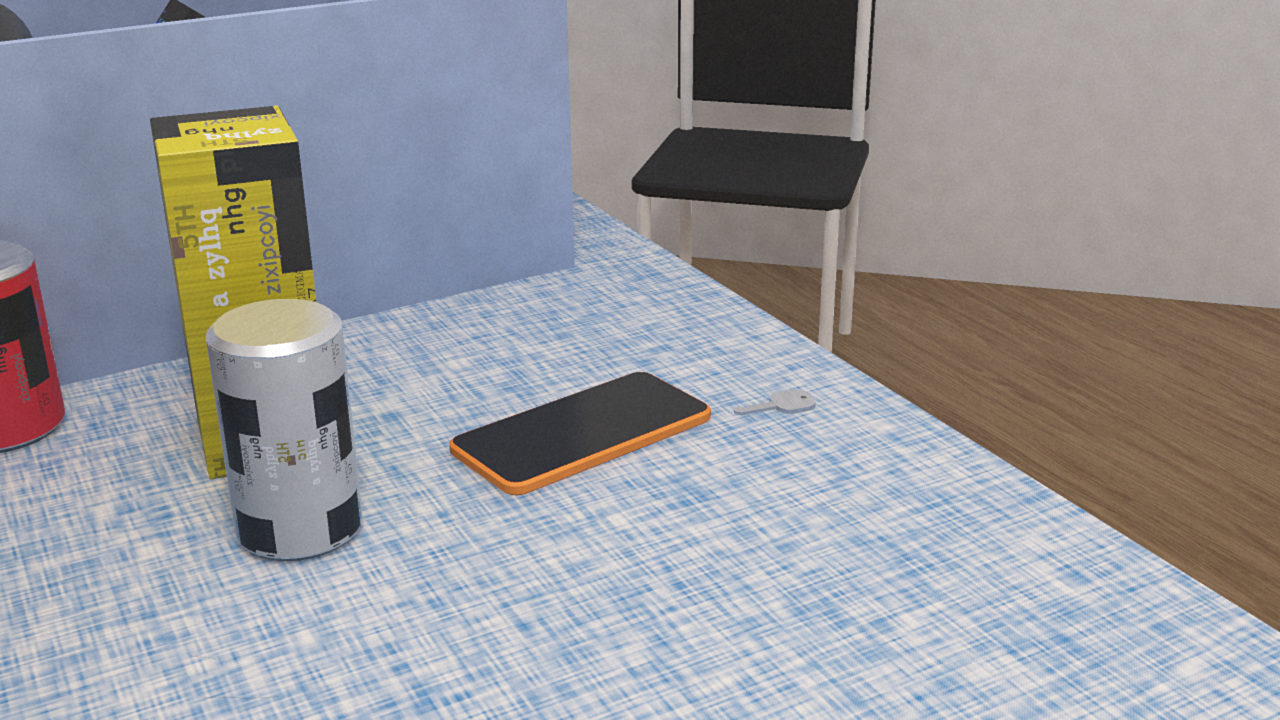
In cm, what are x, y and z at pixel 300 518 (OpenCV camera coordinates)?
(-17.1, 8.0, 71.4)

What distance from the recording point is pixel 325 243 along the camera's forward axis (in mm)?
976

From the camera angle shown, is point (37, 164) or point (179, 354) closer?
point (37, 164)

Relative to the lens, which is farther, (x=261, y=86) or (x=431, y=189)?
(x=431, y=189)

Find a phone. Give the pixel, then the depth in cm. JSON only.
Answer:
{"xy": [578, 432], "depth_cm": 83.4}

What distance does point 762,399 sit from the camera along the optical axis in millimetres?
889

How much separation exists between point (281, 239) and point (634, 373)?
0.818ft

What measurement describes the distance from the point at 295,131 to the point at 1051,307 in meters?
2.743

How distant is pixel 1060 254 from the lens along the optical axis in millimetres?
3458

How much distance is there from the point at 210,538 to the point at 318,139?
0.313m

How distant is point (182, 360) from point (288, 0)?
48.1 centimetres

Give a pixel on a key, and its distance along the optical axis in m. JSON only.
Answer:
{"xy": [782, 403], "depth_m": 0.878}

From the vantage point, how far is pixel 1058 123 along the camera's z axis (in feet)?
10.920

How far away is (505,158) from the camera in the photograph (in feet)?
3.372

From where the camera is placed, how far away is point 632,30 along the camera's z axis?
3.496 metres

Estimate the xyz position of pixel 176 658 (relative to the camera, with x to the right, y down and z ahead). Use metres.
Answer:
(-0.215, 0.138, 0.655)

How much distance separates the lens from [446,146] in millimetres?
999

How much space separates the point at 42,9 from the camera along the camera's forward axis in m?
1.188
